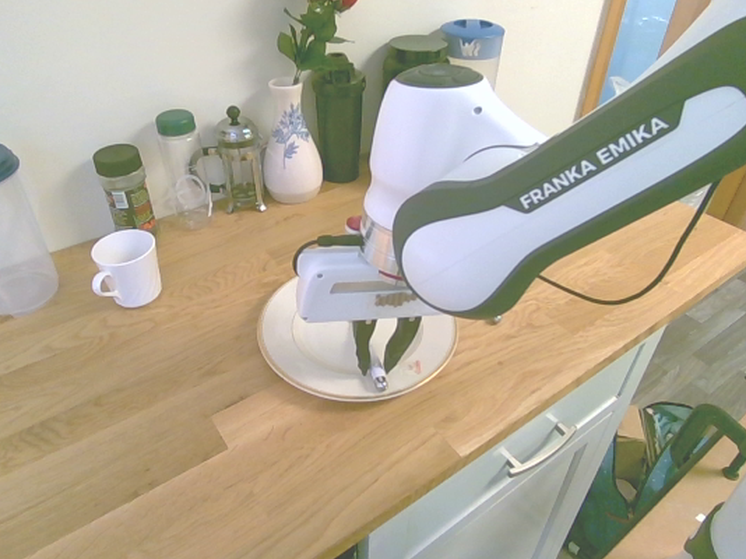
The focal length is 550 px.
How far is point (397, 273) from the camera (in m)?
0.49
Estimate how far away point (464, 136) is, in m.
0.42
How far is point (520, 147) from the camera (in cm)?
40.1
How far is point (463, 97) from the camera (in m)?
0.40
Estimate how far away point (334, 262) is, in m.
0.51
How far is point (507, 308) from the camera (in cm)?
35.2
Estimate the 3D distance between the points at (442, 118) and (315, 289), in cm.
20.2
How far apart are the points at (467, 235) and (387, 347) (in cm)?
31.6
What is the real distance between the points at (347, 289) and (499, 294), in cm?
21.3
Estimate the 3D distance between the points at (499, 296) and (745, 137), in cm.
14.8
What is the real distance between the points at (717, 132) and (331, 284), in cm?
33.6
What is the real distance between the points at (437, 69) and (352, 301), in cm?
22.8
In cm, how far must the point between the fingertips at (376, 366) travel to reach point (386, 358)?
1.5
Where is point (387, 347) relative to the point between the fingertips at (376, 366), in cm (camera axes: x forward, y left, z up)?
-1.0, -1.2, 2.4
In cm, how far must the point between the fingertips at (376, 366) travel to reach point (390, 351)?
3.3
